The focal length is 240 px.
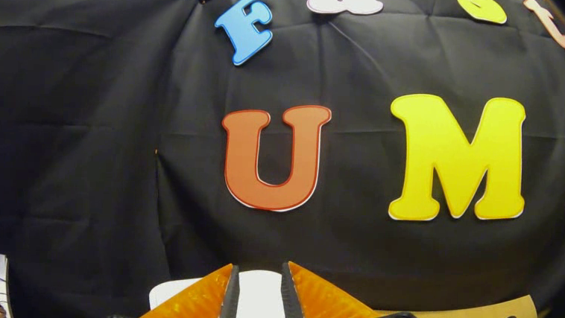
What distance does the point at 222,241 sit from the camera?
653 millimetres

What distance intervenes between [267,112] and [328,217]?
344 mm

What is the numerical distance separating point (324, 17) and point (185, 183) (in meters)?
0.698

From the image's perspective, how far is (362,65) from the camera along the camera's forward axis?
524mm

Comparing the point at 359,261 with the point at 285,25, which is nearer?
the point at 359,261

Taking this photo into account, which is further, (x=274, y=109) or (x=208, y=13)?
(x=208, y=13)

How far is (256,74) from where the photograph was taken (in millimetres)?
655

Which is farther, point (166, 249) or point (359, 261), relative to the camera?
point (166, 249)

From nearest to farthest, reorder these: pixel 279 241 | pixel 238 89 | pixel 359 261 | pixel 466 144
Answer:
pixel 466 144
pixel 359 261
pixel 279 241
pixel 238 89

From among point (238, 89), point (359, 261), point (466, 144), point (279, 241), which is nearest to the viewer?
point (466, 144)

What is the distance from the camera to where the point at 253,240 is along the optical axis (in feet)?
2.004

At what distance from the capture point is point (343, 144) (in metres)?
0.535

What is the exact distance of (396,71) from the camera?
1.602 feet

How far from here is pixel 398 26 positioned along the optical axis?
1.575 ft

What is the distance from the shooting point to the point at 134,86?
2.151 ft

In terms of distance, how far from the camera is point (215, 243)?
670mm

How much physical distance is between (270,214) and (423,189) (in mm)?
378

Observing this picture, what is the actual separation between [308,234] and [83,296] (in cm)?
82.6

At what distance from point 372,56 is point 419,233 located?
0.480 meters

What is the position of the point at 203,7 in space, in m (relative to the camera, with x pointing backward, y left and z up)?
(-0.772, 0.311, 0.733)

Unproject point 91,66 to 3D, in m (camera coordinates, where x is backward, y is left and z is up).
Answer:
(-0.530, 0.603, 0.353)

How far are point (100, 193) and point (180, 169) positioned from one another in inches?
11.21

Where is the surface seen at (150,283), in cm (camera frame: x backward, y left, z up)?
(-65.0, 46.5, -50.5)
